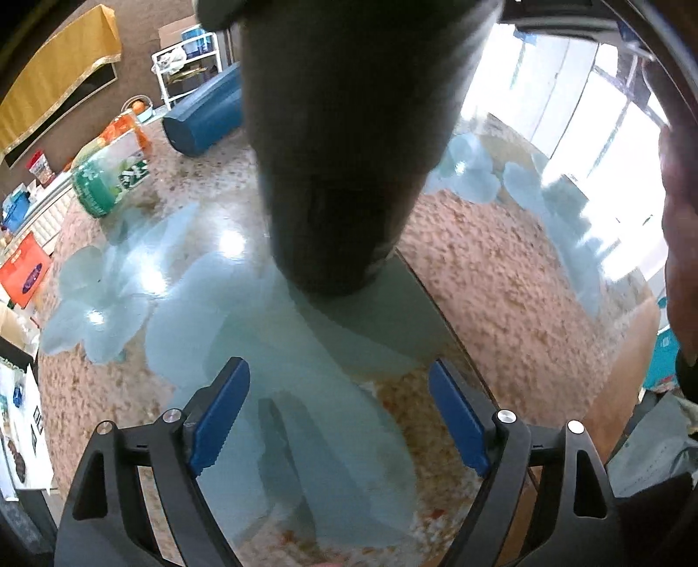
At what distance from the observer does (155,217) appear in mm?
185

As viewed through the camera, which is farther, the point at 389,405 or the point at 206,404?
the point at 389,405

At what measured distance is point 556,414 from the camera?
0.398ft

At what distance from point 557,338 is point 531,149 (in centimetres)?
31.6

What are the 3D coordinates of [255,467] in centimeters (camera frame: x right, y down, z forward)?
(-4.4, 8.8, 10.7)

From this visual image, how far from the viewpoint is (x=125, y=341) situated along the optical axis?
132 millimetres

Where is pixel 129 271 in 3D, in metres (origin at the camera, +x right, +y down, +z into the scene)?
(-0.166, -0.015, 0.159)

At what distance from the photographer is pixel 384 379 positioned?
0.134m

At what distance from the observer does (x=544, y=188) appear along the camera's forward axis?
9.40 inches

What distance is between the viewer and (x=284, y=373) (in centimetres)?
13.3

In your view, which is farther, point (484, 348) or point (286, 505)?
point (484, 348)

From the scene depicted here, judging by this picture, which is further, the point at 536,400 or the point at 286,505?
the point at 536,400

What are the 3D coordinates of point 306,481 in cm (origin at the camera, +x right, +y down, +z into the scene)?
(-1.8, 9.3, 10.6)

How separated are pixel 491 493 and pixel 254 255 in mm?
172

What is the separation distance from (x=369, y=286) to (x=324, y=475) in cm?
10.9

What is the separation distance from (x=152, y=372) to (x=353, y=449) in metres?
0.123

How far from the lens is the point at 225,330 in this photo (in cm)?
14.2

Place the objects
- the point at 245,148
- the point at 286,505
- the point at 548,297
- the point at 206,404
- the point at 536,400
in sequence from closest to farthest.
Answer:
the point at 206,404 → the point at 286,505 → the point at 536,400 → the point at 548,297 → the point at 245,148

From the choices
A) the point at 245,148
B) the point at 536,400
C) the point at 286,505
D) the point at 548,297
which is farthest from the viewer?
the point at 245,148

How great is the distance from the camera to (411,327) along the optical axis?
149mm

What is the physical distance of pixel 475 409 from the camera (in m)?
0.076

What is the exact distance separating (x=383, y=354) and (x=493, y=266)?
107 millimetres

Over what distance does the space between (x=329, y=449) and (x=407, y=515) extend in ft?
0.182
